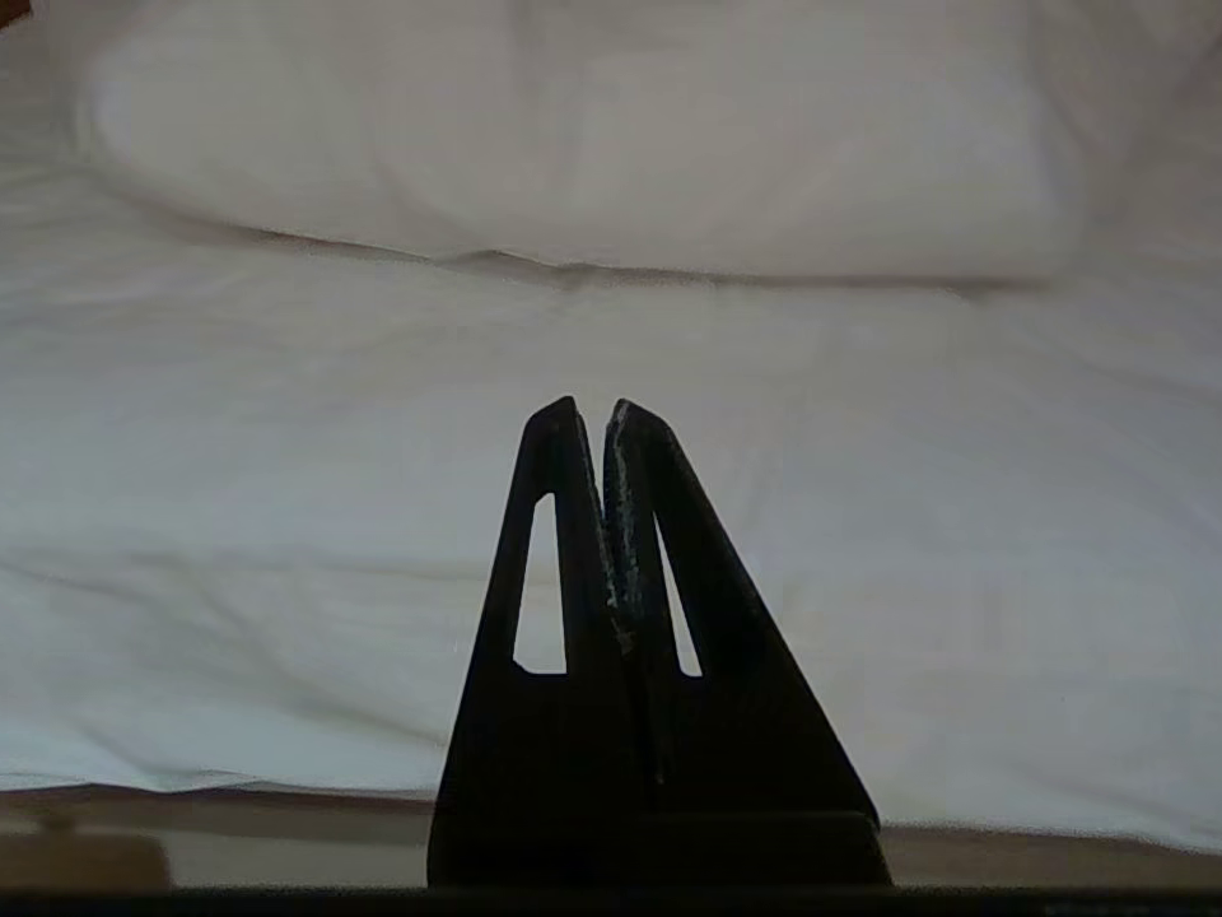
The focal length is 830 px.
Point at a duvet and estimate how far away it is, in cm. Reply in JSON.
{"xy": [589, 153], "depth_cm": 49.6}
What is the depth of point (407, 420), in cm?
50.0
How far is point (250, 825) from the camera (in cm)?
84.1
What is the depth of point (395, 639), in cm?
48.9
